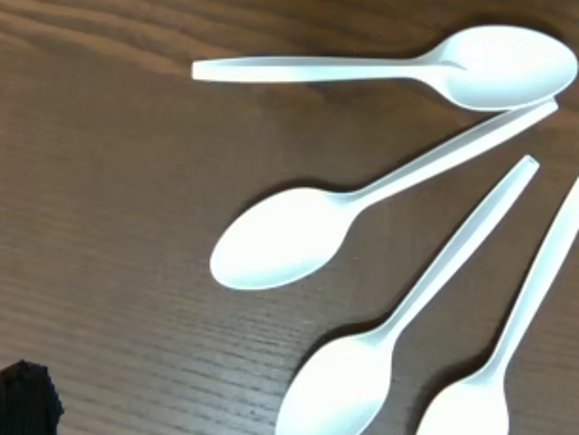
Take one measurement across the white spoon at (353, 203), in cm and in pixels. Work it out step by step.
Physical size ≈ 17.1 cm
Endpoints: (212, 274), (555, 102)
Apparent size = √((555 − 212)² + (274 − 102)²) = 384 px
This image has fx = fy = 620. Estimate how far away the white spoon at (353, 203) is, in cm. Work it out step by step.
Distance = focal length × physical size ÷ apparent size = 620 × 17.1 ÷ 384 = 27.6 cm
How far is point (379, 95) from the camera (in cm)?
27.8
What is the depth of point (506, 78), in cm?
27.0
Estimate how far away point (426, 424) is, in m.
0.266
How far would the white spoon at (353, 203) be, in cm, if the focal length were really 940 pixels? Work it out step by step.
Distance = focal length × physical size ÷ apparent size = 940 × 17.1 ÷ 384 = 41.9 cm
